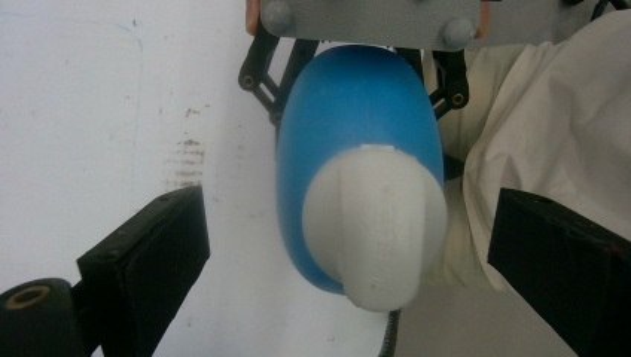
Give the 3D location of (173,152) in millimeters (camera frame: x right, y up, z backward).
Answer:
(-159, 30, -360)

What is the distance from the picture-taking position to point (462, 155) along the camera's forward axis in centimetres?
52.6

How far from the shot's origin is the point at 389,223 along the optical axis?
0.069m

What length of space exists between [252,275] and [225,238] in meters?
0.052

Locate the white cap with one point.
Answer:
(377,223)

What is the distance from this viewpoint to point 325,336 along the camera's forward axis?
14.70 inches

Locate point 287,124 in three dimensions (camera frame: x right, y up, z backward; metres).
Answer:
(-0.009, 0.017, -0.101)

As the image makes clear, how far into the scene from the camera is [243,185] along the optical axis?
0.362m

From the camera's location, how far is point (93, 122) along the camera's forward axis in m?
0.359

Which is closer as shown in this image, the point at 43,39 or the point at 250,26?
the point at 250,26

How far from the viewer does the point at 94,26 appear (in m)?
0.352

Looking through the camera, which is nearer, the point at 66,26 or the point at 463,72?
the point at 463,72

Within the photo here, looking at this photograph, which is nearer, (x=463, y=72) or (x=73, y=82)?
(x=463, y=72)

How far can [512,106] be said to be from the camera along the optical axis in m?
0.438

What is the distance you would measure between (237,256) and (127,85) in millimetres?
227

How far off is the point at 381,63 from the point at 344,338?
0.351 meters

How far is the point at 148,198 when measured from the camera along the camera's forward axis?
1.194 feet

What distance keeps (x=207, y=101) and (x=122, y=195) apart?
14.4 centimetres
